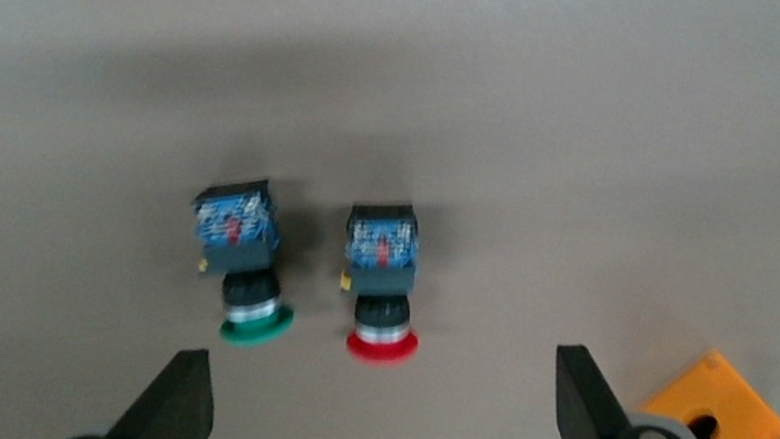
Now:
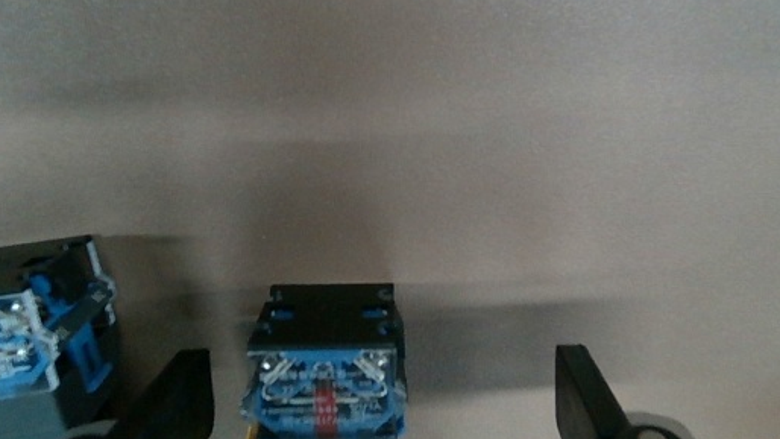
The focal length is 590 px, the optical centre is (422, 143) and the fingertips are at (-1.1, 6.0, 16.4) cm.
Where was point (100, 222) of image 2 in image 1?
[272, 171]
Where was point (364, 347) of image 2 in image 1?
[401, 222]
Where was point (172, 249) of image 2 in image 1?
[305, 186]
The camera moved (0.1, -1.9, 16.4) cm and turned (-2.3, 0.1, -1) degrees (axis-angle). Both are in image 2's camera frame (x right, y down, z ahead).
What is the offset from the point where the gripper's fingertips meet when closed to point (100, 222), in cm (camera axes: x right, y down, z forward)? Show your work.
Same point in image 1: (272, 171)
Lens distortion: small
With the camera's turn undone = (272, 171) rotated by (2.3, -0.1, 1) degrees = (271, 145)
Disparity in x = 271 − 100 = 171 px
Pixels from centre = 271 − 422 = -151 px
Depth = (focal length × move right − pixels from centre × move ahead) / disparity = (590 × 0.1 − (-151) × 16.4) / 171 = (59 − (-2476.4)) / 171 = 2535.4 / 171 = 14.8 cm
Right of the camera = (x − centre x) × depth / focal length = (100 − 422) × 14.8 / 590 = -8.1 cm
Down from the camera = (y − centre y) × depth / focal length = (222 − 143) × 14.8 / 590 = 2.0 cm
From the fingertips = (right, down, depth) − fingertips = (-8.1, 2.0, 14.8) − (-1.1, 6.0, 16.4) = (-7.0, -4.0, -1.6) cm
Would the fingertips close on that exact spot? no
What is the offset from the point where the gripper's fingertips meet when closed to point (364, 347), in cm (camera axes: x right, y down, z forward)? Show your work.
Same point in image 1: (401, 222)
Lens distortion: small
With the camera's turn undone = (401, 222) rotated by (2.3, -0.1, 1) degrees = (399, 198)
Disparity in y = 198 − 347 = -149 px
Pixels from centre = 198 − 143 = 55 px
Depth = (focal length × move down − pixels from centre × move ahead) / disparity = (590 × (-1.9) − 55 × 16.4) / (-149) = (-1121 − 902) / (-149) = -2023 / (-149) = 13.6 cm
Right of the camera = (x − centre x) × depth / focal length = (364 − 422) × 13.6 / 590 = -1.3 cm
Down from the camera = (y − centre y) × depth / focal length = (347 − 143) × 13.6 / 590 = 4.7 cm
From the fingertips = (right, down, depth) − fingertips = (-1.3, 4.7, 13.6) − (-1.1, 6.0, 16.4) = (-0.2, -1.3, -2.8) cm
Would the fingertips close on that exact spot? maybe
